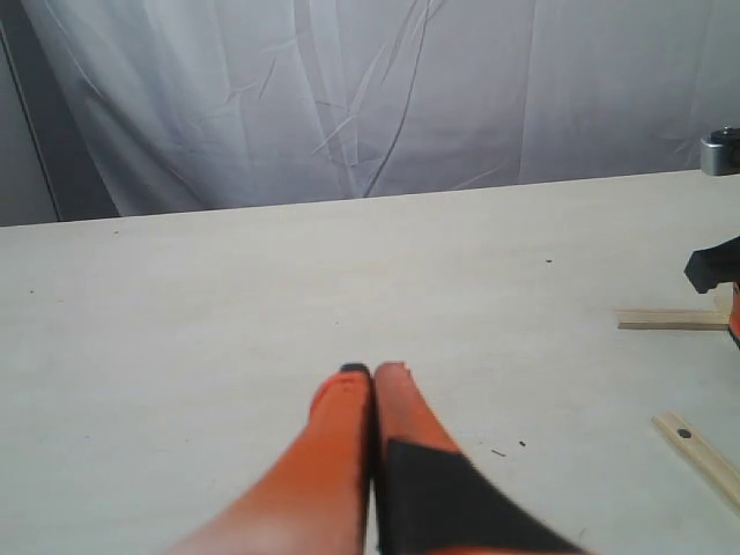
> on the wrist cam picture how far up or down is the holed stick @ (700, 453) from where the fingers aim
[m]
It's 0.16m down.
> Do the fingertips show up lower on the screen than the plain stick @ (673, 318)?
Yes.
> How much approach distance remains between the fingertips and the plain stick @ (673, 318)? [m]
Estimated 0.31m.
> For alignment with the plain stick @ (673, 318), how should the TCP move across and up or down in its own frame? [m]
Shift 0.24m to the right and 0.14m down.
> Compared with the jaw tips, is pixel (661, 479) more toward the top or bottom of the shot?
Pixel (661, 479) is closer to the bottom edge than the jaw tips.
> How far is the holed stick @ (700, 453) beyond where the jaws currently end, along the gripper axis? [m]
0.18m more.
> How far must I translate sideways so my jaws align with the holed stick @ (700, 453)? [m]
It's 0.20m to the right.
